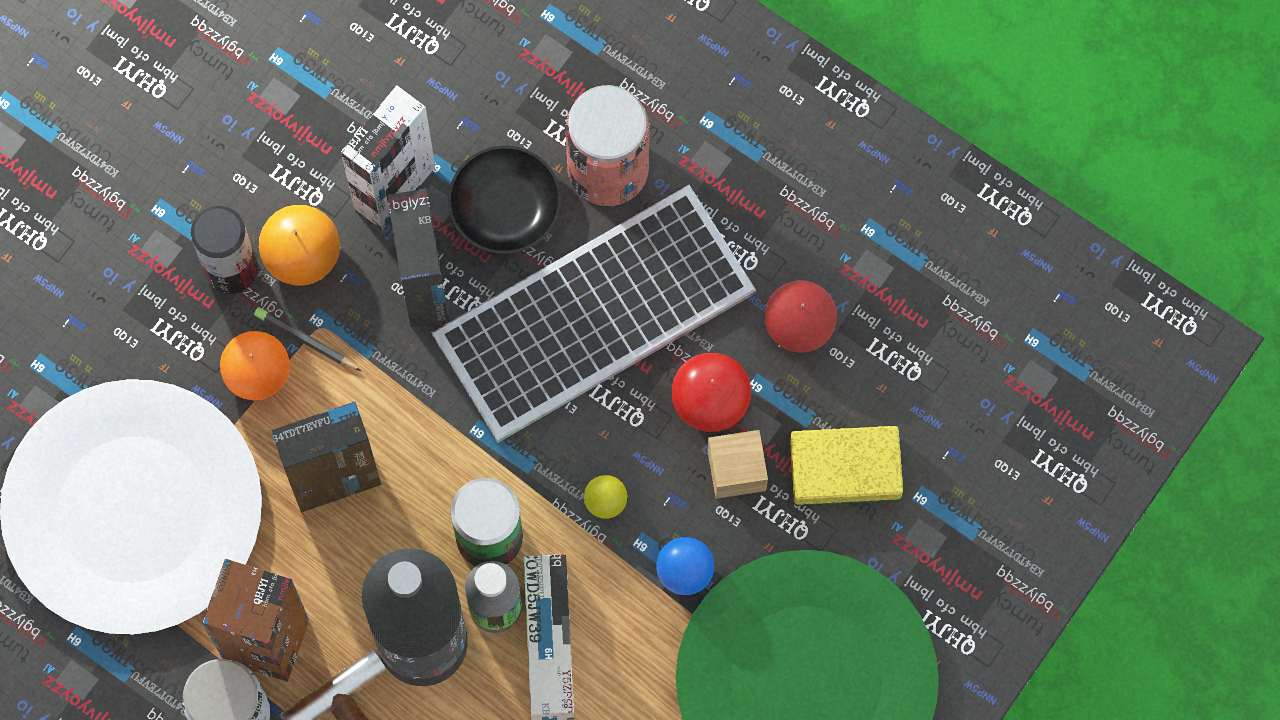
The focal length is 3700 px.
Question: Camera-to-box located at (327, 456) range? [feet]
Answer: Approximately 11.5 ft.

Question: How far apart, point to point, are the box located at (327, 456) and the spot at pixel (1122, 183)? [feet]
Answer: 4.8 ft or so.

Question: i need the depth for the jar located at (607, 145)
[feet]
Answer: About 11.8 ft from the camera.

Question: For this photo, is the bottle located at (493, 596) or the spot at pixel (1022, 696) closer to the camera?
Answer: The bottle located at (493, 596) is closer to the camera.

